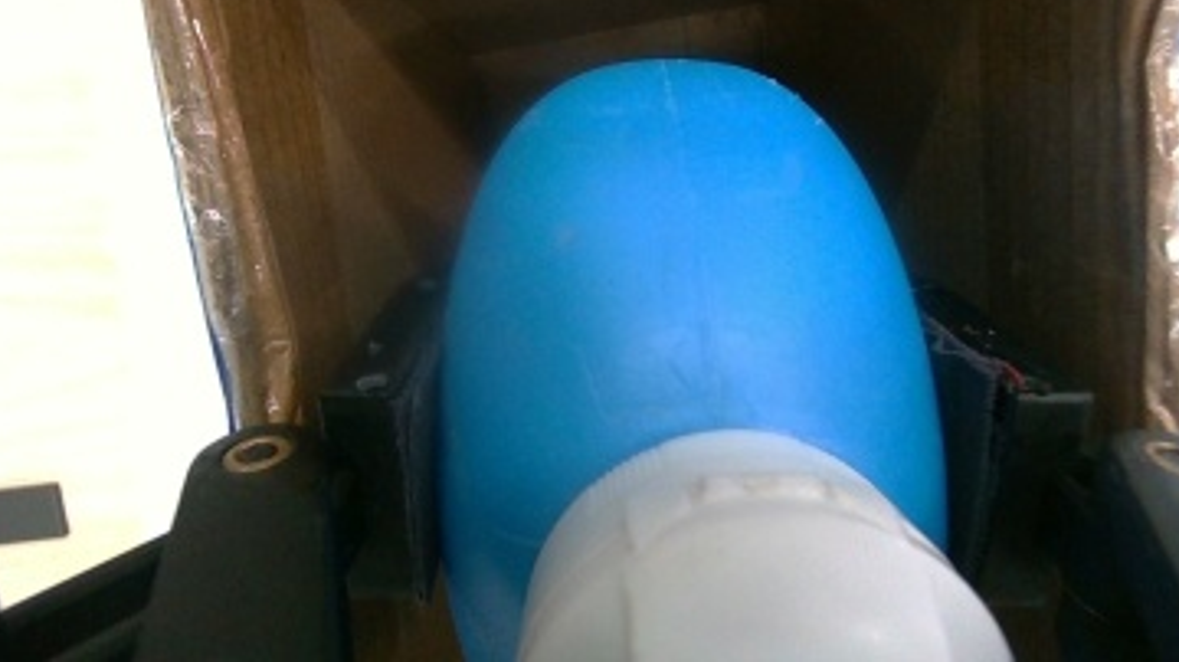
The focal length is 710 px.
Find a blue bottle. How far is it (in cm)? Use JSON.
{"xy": [682, 303], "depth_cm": 7.1}
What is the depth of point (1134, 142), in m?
0.072
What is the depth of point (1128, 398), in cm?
6.6
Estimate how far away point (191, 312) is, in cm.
25.5
